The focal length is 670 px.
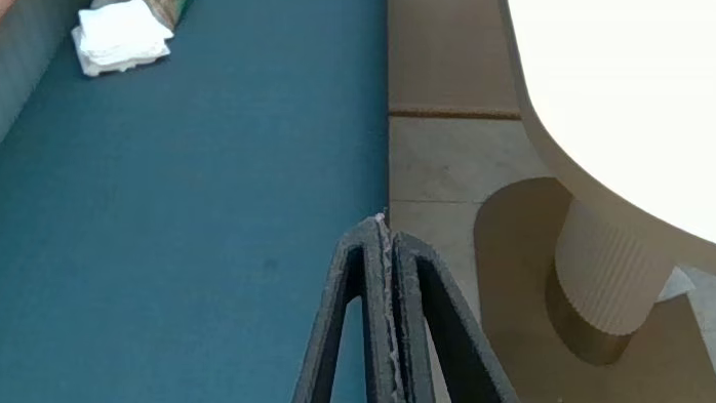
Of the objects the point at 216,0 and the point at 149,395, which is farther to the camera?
the point at 216,0

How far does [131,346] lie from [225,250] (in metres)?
0.153

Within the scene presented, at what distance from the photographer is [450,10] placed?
5.200ft

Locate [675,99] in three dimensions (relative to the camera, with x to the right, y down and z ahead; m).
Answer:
(0.202, -0.064, 0.446)

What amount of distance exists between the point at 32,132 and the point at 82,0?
0.337 m

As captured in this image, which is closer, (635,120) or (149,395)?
(635,120)

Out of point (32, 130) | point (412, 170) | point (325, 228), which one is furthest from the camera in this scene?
point (412, 170)

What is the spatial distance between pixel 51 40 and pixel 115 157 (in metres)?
0.303

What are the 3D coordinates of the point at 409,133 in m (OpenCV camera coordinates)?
(0.125, -0.164, 1.689)

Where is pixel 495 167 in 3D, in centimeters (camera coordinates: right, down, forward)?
(32.1, -7.6, 160.3)

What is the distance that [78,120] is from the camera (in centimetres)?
93.1

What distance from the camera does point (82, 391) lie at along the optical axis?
0.607m

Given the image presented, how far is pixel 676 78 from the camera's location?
46.7 cm

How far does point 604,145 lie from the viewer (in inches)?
16.11

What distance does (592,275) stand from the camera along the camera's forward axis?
3.543 ft

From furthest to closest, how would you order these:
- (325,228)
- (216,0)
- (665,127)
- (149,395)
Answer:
(216,0), (325,228), (149,395), (665,127)

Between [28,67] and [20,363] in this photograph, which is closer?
[20,363]

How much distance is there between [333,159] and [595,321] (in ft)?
1.832

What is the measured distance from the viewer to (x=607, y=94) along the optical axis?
451 mm

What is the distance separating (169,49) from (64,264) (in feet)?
1.528

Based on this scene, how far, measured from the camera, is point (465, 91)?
67.84 inches

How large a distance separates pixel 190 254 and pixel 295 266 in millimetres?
121

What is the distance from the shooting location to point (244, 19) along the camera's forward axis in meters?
1.141
